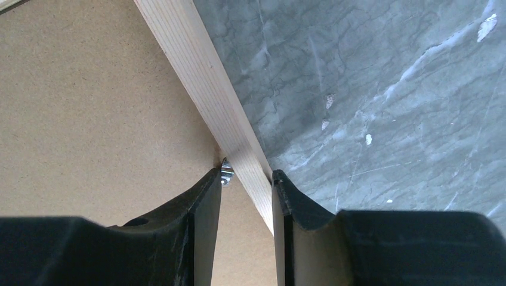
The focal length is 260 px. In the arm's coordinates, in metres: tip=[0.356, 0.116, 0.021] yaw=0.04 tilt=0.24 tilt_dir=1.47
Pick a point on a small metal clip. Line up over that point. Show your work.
Small metal clip: pixel (227, 166)
Where the gripper would land: (247, 159)
Offset right in the picture ≈ -0.012 m
Offset up in the picture ≈ -0.002 m
Picture right, in the arm's axes = (cos(yaw), sin(yaw)) = (cos(0.04), sin(0.04)) = (0.999, 0.040)
Picture up, in the arm's axes = (-sin(yaw), cos(yaw)) = (-0.040, 0.999)
Move = offset right × picture right + offset up × picture up = -0.012 × (0.999, 0.040) + (-0.002) × (-0.040, 0.999) = (-0.012, -0.002) m
Target = tip + move = (0.356, 0.116) + (-0.012, -0.002) = (0.344, 0.114) m
Length of the move = √((-0.012)² + (-0.002)²) = 0.012 m
Lined up before moving (within 0.02 m)? 0.012 < 0.02, so yes
